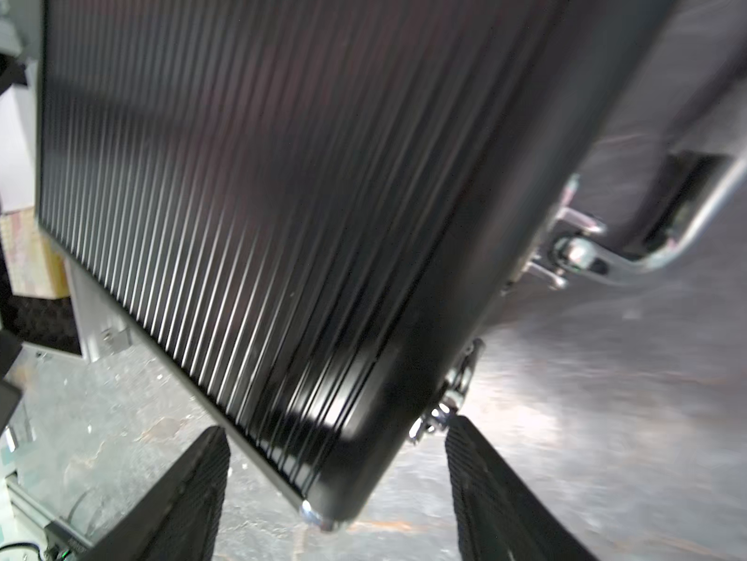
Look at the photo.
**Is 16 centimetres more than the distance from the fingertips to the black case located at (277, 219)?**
Yes.

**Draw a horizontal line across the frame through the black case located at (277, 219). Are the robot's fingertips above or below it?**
Below.

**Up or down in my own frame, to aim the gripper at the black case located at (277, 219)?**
Up.

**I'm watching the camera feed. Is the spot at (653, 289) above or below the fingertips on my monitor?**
Above.

